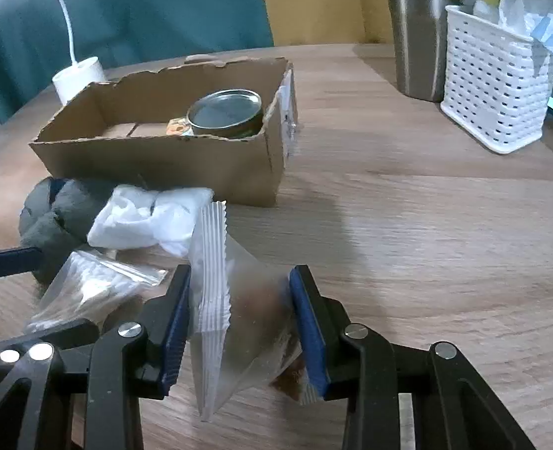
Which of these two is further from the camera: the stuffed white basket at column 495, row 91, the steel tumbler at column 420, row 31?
Farther: the steel tumbler
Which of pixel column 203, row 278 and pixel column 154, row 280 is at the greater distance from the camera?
Pixel column 154, row 280 is the more distant one.
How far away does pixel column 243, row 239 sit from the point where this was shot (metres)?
Looks like 0.210m.
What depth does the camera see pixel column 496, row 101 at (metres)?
0.198m or so.
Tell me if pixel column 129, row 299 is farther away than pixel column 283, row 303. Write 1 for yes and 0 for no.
1
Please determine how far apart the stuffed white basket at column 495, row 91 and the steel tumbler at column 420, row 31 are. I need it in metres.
approx 0.102m
